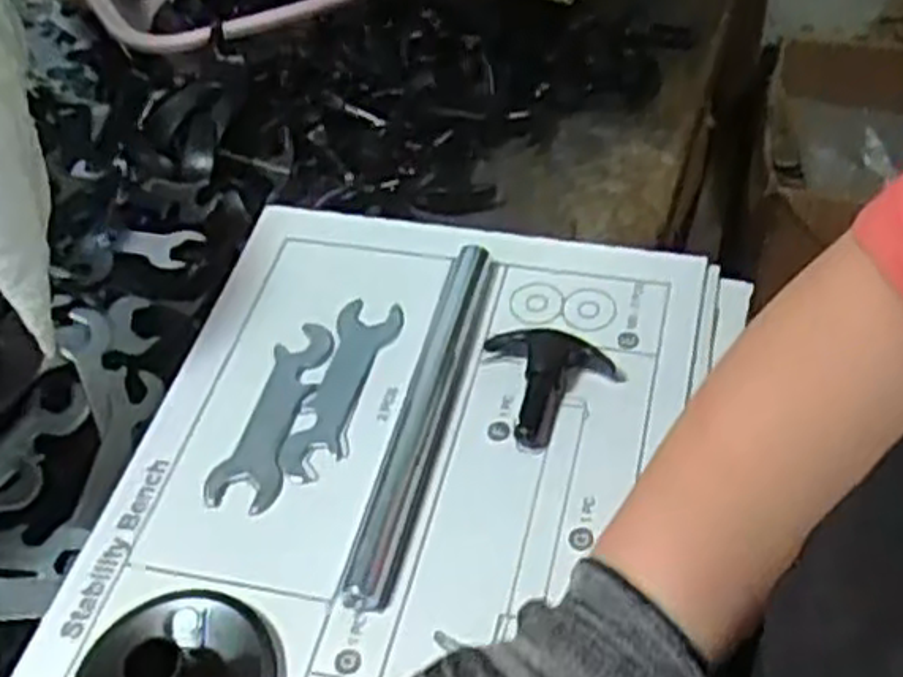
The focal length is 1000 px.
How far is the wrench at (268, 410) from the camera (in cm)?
43.0
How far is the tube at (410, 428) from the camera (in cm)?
42.6
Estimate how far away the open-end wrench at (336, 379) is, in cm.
43.8
